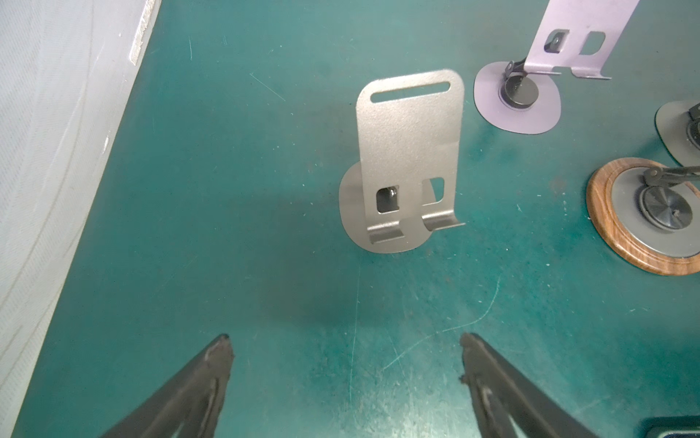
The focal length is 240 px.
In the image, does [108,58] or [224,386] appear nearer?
[224,386]

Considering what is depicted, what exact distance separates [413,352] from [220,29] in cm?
36.6

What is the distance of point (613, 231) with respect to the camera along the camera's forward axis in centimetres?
19.2

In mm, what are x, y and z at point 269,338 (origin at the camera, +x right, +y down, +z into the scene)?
(-56, 86, 179)

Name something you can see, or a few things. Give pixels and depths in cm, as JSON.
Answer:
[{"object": "lilac stand", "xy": [575, 41], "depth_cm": 17.7}, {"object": "wood-ringed stand", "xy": [606, 227], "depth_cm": 19.5}]

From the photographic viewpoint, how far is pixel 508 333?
6.98 inches

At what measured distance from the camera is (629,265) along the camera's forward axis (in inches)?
7.52

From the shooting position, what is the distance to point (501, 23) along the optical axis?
27.9cm

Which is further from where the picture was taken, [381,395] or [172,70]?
[172,70]

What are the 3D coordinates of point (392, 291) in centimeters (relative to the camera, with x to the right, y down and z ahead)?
(3.5, 5.6, 18.8)

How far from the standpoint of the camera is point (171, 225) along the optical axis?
0.208 metres

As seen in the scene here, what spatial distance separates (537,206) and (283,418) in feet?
0.815

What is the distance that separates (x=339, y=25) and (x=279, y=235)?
9.32 inches

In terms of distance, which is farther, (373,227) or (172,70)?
(172,70)

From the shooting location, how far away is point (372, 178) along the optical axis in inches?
5.53

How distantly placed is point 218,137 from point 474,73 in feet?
0.873

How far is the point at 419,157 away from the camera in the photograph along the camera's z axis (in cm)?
14.0

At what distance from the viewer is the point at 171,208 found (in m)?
0.213
